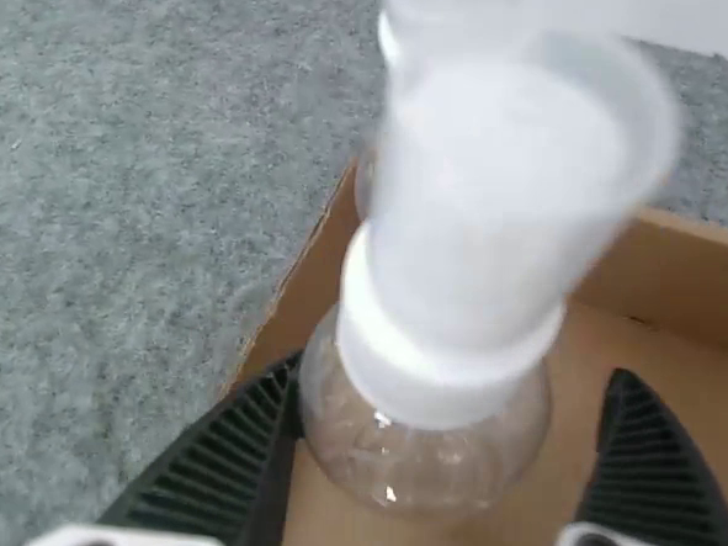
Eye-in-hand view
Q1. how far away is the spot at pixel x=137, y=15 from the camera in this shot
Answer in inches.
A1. 11.0 inches.

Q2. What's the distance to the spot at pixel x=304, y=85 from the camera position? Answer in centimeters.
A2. 25.0 centimeters.

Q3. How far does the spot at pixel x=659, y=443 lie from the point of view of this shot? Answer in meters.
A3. 0.094 meters.

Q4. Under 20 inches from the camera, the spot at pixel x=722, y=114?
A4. Yep.

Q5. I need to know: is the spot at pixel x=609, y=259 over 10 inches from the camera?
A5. Nope.

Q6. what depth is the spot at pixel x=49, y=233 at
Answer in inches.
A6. 8.7 inches.

